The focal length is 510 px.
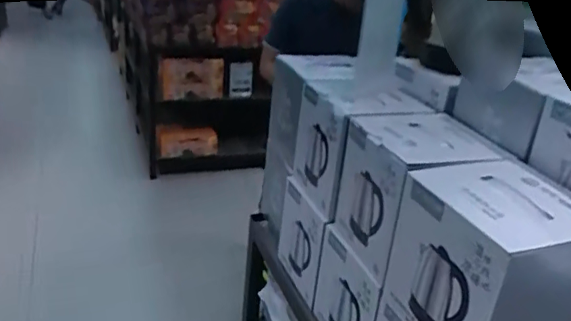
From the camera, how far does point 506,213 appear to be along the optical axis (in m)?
0.582

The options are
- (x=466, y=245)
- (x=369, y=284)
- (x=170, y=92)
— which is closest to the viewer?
(x=466, y=245)

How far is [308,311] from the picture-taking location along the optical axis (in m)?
1.021

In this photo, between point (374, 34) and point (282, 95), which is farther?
point (282, 95)

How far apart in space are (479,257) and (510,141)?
26.9 centimetres

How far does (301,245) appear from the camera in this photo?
100.9 cm

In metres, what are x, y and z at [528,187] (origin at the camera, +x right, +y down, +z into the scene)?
(0.304, 0.033, 0.644)

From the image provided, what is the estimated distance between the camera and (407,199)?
0.664 metres

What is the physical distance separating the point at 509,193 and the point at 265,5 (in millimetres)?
2176

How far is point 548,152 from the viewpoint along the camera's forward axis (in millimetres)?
692

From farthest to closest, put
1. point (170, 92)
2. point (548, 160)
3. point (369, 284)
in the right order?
point (170, 92), point (369, 284), point (548, 160)

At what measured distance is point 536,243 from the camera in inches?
20.95

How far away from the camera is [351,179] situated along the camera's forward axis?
2.730 feet

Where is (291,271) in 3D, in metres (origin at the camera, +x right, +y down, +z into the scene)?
(0.012, 0.232, 1.072)

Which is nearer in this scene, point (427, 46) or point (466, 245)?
point (466, 245)

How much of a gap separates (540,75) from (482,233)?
1.151ft

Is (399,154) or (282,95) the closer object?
(399,154)

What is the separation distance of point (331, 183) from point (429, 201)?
0.978ft

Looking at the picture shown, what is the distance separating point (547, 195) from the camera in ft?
2.049

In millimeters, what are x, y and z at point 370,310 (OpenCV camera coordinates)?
(132, 231, 791)

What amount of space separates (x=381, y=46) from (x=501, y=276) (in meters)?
0.548

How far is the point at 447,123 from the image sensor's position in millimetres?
822

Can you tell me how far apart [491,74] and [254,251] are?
81.0 cm
